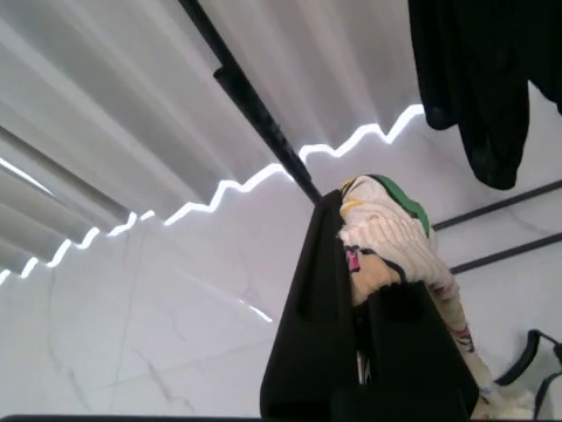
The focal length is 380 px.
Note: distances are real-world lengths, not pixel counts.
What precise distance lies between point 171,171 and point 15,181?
0.583 metres

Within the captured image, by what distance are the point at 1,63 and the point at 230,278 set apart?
0.936m

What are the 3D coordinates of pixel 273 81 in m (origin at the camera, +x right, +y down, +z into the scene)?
(-0.023, -0.434, 1.281)

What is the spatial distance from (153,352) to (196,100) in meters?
0.881

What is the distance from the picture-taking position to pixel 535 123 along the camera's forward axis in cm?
107.0

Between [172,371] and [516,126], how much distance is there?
3.755 feet

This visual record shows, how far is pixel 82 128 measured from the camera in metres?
1.404

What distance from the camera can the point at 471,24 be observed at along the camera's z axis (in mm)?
505

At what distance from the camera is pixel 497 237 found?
0.961 metres

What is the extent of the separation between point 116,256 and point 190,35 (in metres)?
0.940

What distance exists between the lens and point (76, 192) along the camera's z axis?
1.593 m

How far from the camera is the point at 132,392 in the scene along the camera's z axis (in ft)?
4.063

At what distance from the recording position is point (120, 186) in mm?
1638

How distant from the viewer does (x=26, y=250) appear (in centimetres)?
189.9

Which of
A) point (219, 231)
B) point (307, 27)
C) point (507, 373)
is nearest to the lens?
point (507, 373)

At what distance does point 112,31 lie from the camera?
3.843 ft

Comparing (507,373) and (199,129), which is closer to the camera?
(507,373)

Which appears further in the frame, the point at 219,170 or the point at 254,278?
the point at 219,170

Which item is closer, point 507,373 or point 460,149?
point 507,373

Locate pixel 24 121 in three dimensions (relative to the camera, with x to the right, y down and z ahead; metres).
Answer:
(-0.863, -0.303, 1.345)

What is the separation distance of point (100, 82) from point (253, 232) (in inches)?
27.73

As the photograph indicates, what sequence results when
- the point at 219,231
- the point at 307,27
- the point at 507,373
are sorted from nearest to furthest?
the point at 507,373 < the point at 307,27 < the point at 219,231

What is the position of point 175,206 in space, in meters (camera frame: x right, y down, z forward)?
(-0.438, -0.017, 1.623)
